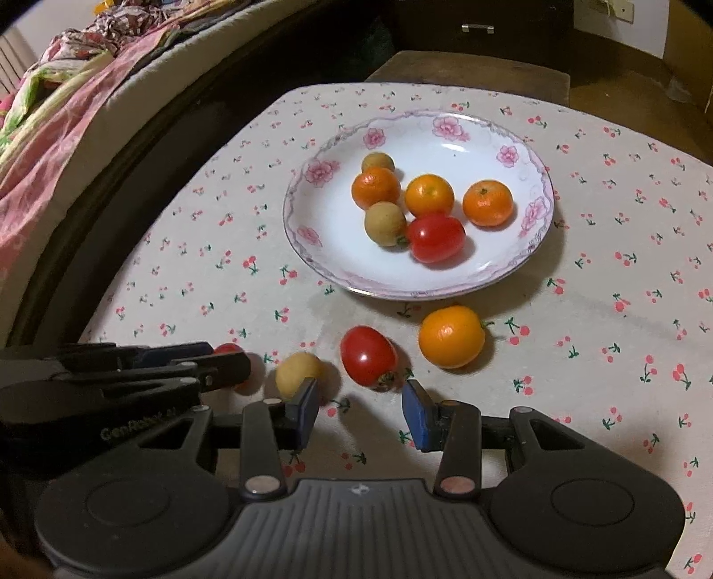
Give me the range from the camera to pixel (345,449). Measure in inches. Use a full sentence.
From the viewpoint of this photo, pixel (345,449) is 6.9 inches away.
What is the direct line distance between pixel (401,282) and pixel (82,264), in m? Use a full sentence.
The distance separating pixel (401,282) and pixel (82,264) is roughly 0.341 metres.
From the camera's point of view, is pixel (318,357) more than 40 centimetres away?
no
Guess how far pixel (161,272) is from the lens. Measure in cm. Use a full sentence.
The distance between the lens and pixel (161,272) is 27.7 centimetres.
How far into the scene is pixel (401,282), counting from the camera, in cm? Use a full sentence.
From the viewpoint of this photo, pixel (401,282) is 20.0 centimetres away.
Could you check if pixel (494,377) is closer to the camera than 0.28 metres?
yes
